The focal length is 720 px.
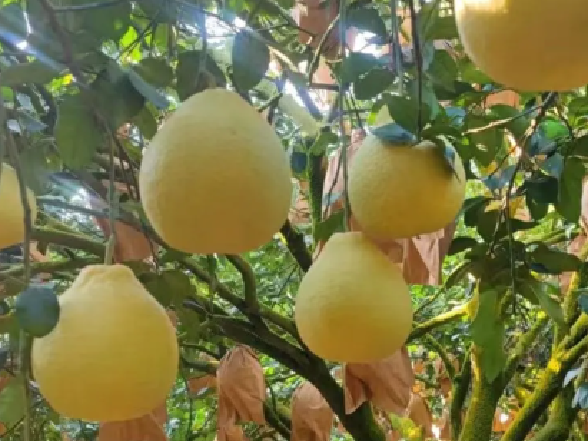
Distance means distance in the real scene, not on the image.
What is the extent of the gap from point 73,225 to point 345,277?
1551 millimetres

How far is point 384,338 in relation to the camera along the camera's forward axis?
2.05ft

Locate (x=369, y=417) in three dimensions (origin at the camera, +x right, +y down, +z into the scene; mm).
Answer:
(234, 608, 2162)

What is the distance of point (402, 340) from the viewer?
2.15 feet

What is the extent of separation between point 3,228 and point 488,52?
1.71 feet

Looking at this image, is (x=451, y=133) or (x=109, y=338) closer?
(x=109, y=338)

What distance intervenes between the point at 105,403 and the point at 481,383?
2.34 metres

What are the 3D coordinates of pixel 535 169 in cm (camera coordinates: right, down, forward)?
(35, -7, 102)

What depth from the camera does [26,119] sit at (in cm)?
91

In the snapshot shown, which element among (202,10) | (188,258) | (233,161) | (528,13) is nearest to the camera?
(528,13)

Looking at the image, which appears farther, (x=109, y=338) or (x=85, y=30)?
(x=85, y=30)

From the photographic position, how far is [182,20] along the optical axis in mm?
796

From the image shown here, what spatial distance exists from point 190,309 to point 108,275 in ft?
2.76

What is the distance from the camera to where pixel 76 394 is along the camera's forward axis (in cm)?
52

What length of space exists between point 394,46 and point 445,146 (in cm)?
11

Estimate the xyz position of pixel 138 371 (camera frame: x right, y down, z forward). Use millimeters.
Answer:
(-114, 111, 531)

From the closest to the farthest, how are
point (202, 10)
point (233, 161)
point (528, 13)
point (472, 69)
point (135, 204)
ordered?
point (528, 13) < point (233, 161) < point (202, 10) < point (135, 204) < point (472, 69)

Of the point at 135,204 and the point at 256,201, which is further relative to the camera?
the point at 135,204

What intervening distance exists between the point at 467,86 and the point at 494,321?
0.33 meters

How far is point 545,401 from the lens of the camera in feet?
7.33

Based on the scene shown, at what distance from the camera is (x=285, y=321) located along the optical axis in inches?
84.4

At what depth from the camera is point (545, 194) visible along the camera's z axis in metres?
0.94

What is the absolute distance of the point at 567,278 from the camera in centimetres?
253
